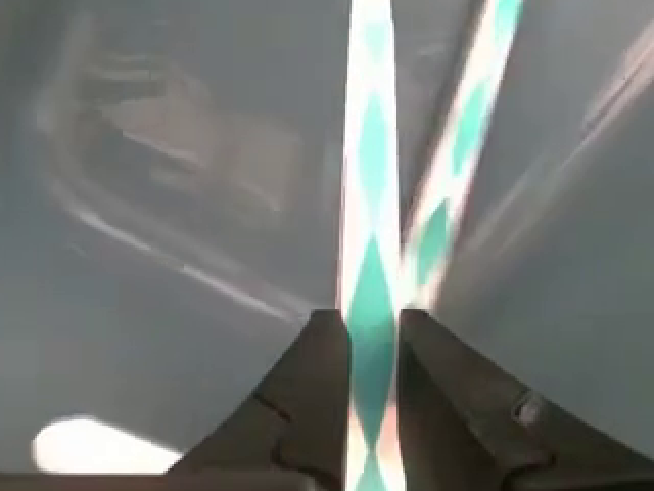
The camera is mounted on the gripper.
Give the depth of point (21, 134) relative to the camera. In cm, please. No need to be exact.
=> 15 centimetres.
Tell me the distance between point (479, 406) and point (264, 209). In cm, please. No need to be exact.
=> 10 centimetres.
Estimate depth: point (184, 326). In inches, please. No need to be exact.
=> 7 inches.
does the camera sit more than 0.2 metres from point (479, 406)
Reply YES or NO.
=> NO.
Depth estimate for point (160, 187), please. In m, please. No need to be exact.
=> 0.16 metres.
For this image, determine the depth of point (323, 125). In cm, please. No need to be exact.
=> 15 centimetres.
